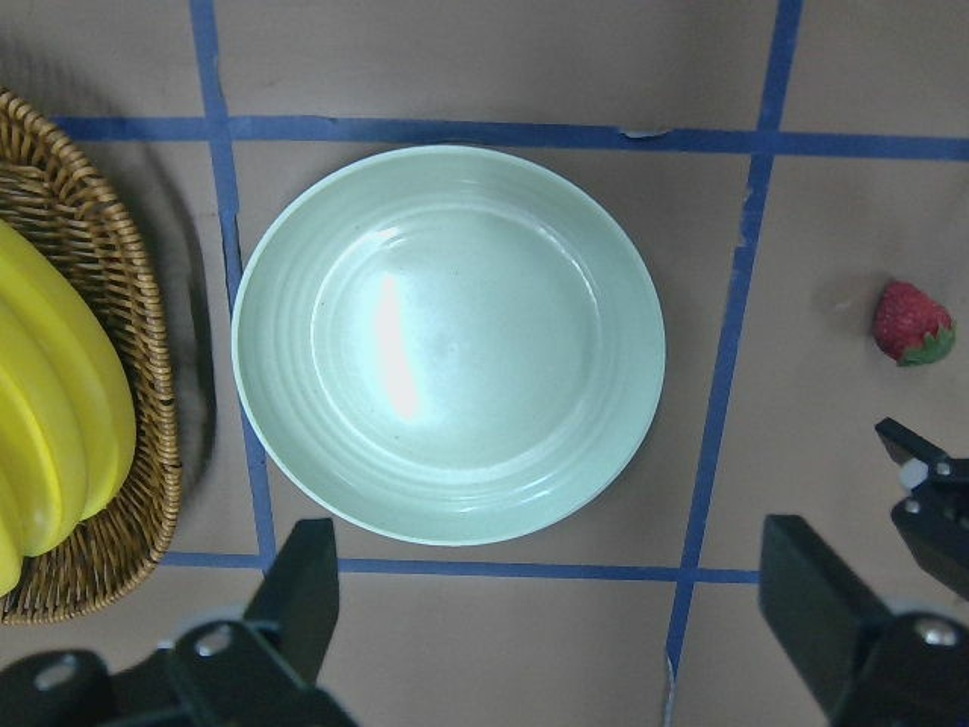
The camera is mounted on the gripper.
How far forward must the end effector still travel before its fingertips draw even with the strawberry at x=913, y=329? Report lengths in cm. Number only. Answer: 16.5
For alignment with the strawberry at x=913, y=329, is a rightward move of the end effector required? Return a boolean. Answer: true
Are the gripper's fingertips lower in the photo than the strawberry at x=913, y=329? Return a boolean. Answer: true
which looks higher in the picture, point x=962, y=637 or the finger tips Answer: the finger tips
